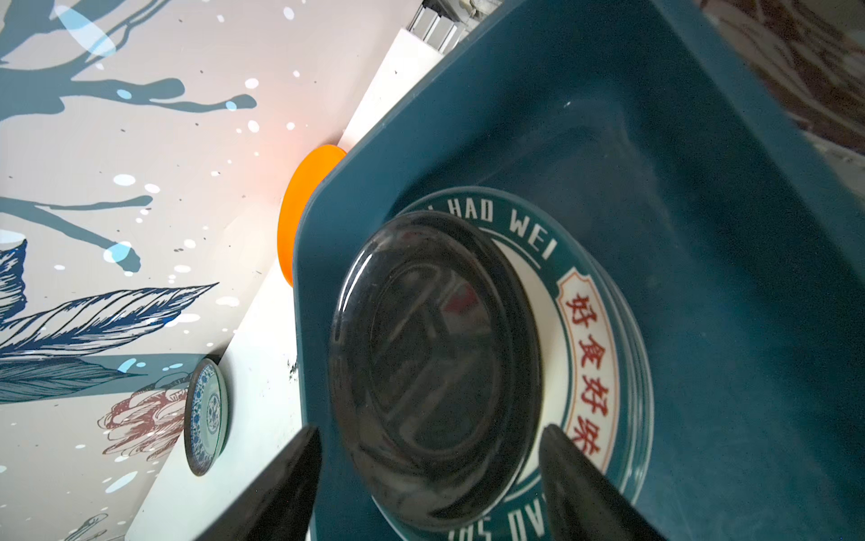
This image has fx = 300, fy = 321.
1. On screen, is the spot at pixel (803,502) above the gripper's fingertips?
No.
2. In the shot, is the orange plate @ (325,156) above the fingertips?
Yes.
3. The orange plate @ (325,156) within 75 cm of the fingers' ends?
Yes.
